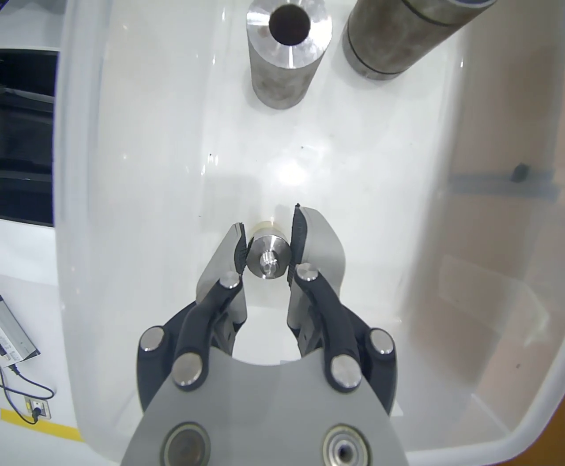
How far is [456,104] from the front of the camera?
0.136m

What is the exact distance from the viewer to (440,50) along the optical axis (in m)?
0.133

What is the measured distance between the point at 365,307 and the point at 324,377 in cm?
13.0

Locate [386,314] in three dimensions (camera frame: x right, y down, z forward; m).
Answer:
(0.092, 0.075, 0.169)

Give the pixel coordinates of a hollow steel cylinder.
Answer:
[286, 58]

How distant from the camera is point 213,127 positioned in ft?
0.456

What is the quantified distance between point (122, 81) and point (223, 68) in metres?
0.065

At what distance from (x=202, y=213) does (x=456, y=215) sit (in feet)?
0.572

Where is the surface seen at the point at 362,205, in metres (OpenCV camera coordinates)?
(0.063, -0.013, 0.152)

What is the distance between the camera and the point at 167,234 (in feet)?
0.486

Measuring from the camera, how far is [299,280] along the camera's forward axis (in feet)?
0.286

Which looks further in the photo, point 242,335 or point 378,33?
point 242,335

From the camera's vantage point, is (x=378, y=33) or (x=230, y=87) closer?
(x=378, y=33)

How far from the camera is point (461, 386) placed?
4.53 inches

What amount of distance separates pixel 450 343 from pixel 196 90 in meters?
0.233

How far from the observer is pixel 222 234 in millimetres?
152

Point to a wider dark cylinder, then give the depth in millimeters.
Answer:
(397,38), 96 millimeters

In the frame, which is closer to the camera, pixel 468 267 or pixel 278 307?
pixel 468 267

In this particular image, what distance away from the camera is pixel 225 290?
8.3cm
